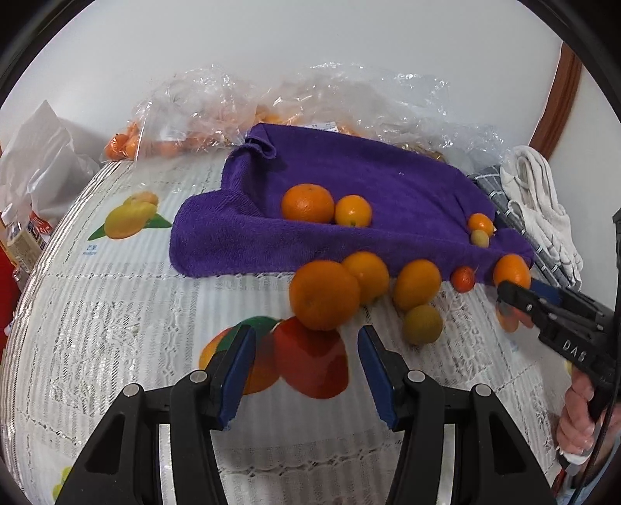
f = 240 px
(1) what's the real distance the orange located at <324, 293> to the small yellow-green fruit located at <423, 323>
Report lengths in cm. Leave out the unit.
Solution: 6.6
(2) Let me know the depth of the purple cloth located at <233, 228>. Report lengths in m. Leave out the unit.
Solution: 0.132
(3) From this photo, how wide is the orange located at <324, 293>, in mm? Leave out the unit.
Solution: 37
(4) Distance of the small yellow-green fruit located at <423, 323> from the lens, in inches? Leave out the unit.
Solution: 5.2
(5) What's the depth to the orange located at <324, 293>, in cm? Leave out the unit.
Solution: 12.1
